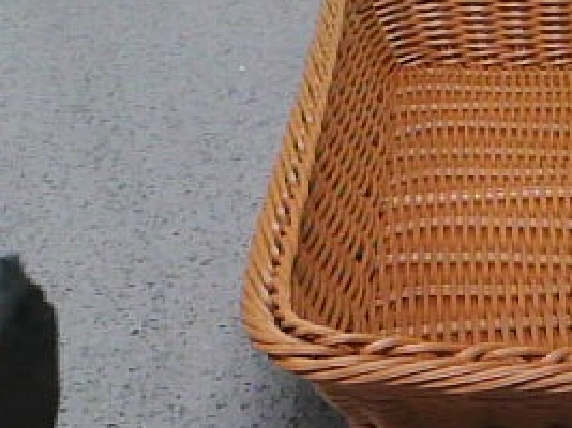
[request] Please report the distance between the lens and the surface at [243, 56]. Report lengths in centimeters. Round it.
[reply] The surface at [243, 56] sits about 63 centimeters away.
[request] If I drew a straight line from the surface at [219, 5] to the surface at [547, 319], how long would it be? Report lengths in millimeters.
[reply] I'd say 378 millimeters.
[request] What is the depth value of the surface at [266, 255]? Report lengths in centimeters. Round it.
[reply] That's 34 centimeters.
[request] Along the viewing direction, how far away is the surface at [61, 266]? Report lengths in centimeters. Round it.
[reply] The camera is 46 centimeters from the surface at [61, 266].
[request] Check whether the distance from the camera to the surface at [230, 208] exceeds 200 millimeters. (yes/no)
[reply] yes
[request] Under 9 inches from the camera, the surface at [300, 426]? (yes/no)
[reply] no
